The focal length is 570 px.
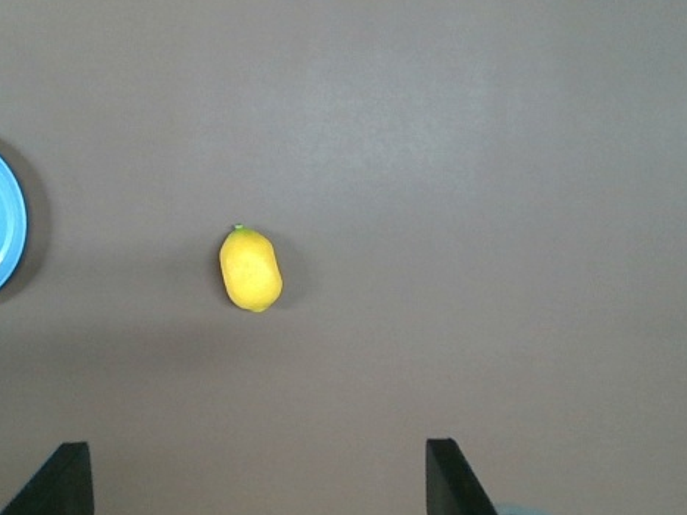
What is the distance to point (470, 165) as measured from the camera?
2.081 ft

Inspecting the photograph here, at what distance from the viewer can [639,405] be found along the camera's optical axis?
695 millimetres

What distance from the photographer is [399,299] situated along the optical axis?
0.65 metres

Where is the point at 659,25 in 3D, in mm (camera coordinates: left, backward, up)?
(-344, -638, 253)

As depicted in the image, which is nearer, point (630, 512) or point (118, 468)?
point (118, 468)

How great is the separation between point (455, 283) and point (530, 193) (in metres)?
0.13

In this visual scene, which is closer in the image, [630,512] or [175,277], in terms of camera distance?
[175,277]

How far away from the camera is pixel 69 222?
59.3 centimetres

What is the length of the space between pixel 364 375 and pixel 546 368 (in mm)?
211

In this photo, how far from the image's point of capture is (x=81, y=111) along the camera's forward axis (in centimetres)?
57.9

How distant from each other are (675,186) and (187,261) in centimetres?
55.2

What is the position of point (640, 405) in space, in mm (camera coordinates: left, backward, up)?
(-345, -695, -172)

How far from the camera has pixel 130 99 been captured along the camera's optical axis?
584 mm

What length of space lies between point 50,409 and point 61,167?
0.892 ft

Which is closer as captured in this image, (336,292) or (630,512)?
(336,292)

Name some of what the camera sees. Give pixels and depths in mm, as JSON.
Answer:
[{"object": "lemon", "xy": [250, 270], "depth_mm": 560}]

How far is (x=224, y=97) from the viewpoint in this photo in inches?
23.42

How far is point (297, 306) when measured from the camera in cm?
63.4
